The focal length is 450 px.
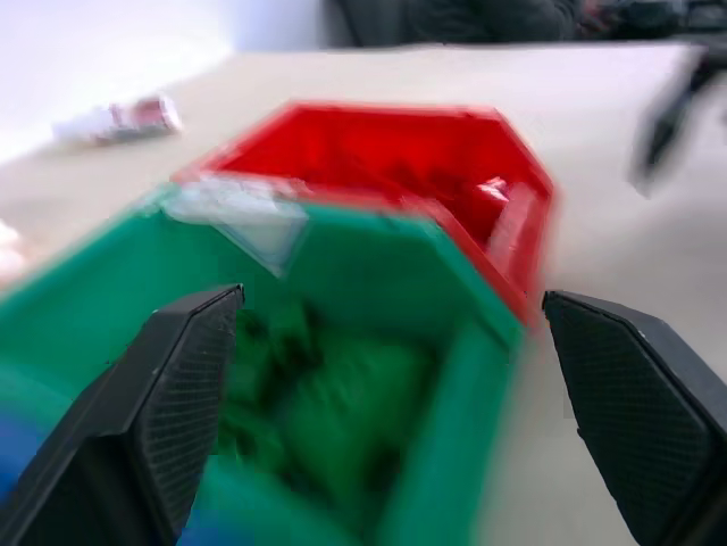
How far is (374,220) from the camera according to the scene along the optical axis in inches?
6.97

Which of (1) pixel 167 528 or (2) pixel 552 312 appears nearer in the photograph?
(1) pixel 167 528

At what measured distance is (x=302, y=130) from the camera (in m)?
0.311

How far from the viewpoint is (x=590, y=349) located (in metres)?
0.083

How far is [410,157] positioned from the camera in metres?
0.291

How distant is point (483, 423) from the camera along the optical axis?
0.484 ft

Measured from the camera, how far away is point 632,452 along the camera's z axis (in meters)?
0.070

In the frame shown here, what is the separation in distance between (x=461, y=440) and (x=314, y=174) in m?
0.221

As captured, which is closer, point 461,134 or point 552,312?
point 552,312

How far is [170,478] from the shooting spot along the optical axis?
0.064 meters

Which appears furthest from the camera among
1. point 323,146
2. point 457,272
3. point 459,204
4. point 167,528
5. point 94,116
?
point 94,116

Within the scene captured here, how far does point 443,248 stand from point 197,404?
0.114 meters

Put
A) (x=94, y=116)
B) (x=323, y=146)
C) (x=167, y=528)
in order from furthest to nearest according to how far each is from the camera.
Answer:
(x=94, y=116) > (x=323, y=146) > (x=167, y=528)

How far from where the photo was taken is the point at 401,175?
0.289 meters

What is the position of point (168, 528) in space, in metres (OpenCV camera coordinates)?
(-0.028, 0.037, 0.064)

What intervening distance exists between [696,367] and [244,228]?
0.180 metres

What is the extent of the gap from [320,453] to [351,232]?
0.279 ft

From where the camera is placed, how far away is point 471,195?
26.0 cm

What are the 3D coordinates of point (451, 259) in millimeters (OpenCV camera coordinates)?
(33, -5, 168)

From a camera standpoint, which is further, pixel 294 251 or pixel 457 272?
pixel 294 251

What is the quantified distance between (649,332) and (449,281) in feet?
0.333

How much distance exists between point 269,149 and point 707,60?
0.790ft

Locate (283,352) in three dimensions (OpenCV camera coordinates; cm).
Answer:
(-3.7, 3.7, 21.2)
